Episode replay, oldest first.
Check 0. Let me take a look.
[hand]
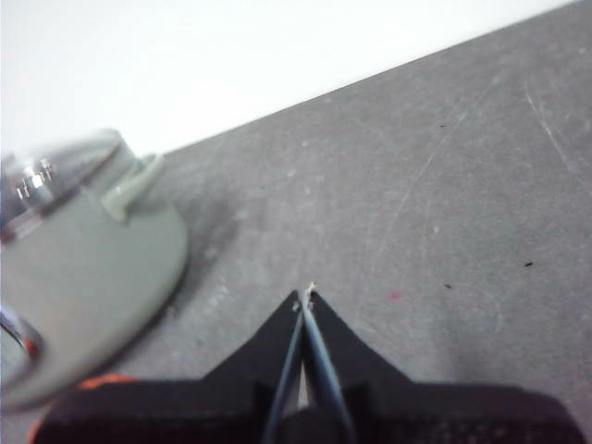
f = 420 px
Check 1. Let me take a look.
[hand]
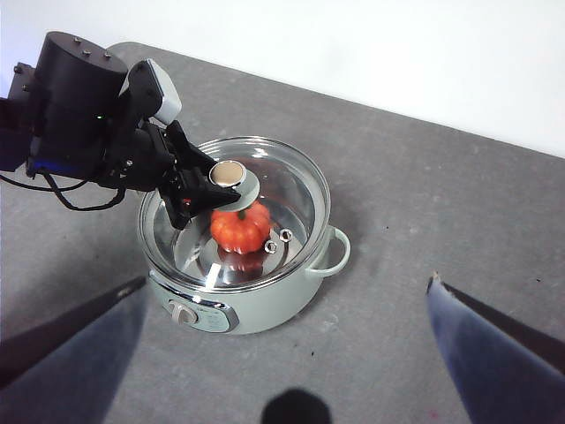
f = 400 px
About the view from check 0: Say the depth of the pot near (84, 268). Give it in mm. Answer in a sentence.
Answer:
It's about 310 mm away.
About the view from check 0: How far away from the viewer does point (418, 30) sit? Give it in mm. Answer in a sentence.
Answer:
It's roughly 697 mm from the lens.
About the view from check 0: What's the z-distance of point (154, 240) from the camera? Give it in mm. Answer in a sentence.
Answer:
It's roughly 365 mm from the lens.
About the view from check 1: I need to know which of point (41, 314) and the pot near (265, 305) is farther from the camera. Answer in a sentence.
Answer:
The farther one is point (41, 314).
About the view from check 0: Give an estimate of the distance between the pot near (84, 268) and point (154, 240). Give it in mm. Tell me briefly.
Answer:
About 66 mm apart.
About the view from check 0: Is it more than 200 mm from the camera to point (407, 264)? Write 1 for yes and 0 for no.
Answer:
1
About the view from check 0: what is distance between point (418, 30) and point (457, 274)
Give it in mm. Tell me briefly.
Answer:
Close to 546 mm.
